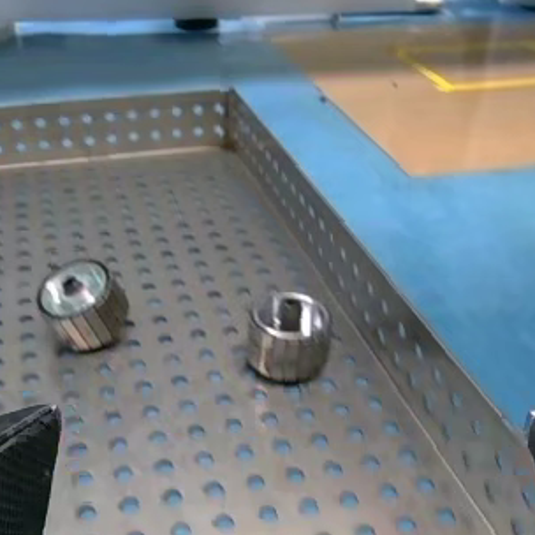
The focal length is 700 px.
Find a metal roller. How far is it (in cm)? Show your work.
Location: (85, 305)
Edges: (61, 267), (110, 344)
Size in the image = √((110 - 61)² + (344 - 267)²) = 91 px
Actual size ≈ 3.8 cm
Distance = focal length × actual size / size in the image = 700 × 3.8 / 91 = 29.2 cm
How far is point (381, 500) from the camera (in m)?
0.233
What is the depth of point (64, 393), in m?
0.273
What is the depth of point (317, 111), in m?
0.525
